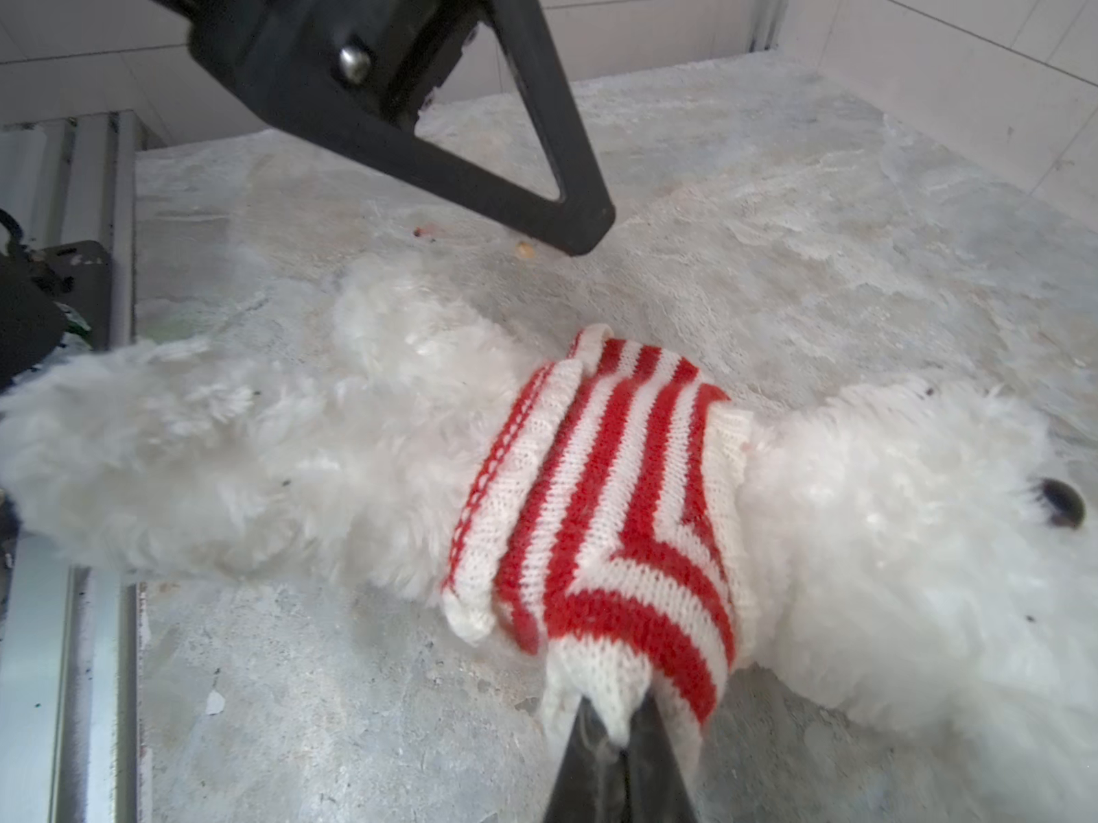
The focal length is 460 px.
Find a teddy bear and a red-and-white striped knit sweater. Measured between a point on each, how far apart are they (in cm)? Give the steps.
Teddy bear: at (871, 544), depth ≈ 13.1 cm
Red-and-white striped knit sweater: at (596, 538), depth ≈ 10.7 cm
Gap in the image plane ≈ 7.7 cm
Depth gap = 13.1 − 10.7 = 2.4 cm
Distance = √(gap in the image plane² + depth gap²) = √(7.7² + 2.4²) = 8.1 cm
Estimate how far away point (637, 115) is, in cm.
48.0
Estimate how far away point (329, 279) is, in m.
0.31
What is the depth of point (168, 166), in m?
0.38
